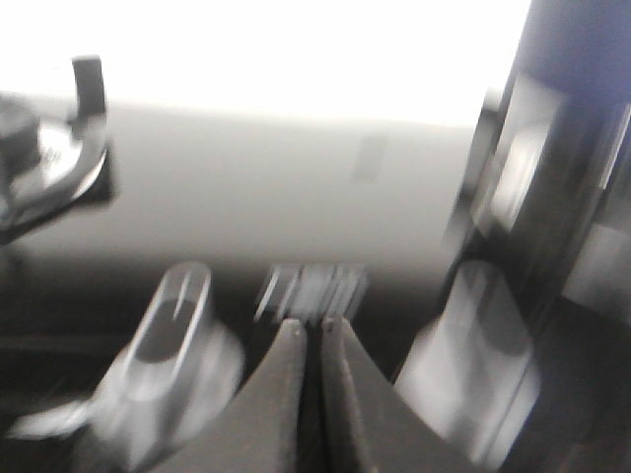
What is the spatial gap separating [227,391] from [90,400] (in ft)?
0.167

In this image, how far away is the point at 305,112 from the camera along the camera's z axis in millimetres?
511

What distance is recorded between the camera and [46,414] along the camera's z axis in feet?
0.547

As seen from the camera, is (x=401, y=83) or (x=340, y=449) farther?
(x=401, y=83)

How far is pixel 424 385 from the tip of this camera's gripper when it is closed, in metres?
0.068

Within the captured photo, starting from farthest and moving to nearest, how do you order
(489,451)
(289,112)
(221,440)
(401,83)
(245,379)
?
(401,83) > (289,112) > (245,379) > (489,451) > (221,440)

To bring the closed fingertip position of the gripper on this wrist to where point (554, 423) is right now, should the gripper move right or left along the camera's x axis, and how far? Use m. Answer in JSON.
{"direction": "right", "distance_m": 0.093}

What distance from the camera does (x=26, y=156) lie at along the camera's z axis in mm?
305

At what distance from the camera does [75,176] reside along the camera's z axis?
0.310 metres

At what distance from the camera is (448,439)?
15.1cm

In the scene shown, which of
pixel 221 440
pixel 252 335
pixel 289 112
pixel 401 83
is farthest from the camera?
pixel 401 83

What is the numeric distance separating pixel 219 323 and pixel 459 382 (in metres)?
0.112

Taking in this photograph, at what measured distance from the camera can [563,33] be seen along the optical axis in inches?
10.30

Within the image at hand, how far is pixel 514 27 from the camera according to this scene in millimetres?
523

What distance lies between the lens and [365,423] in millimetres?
73

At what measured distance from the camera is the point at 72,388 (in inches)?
6.97

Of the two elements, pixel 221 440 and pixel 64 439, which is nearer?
pixel 221 440

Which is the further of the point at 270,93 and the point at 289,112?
the point at 270,93

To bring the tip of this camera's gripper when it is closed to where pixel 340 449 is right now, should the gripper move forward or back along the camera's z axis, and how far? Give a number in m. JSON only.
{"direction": "back", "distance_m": 0.038}

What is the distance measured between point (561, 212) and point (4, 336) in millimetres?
291

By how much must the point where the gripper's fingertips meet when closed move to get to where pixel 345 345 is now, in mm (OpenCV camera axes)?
(6, -7, -19)

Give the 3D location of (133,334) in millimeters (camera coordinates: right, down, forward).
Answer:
(-76, 49, 205)

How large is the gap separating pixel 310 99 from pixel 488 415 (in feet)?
1.519

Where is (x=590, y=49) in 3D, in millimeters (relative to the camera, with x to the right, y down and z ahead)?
(139, -85, 249)

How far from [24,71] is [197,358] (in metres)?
0.503

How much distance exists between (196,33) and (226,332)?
402mm

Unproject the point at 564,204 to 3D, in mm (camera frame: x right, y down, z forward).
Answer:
(147, -7, 291)
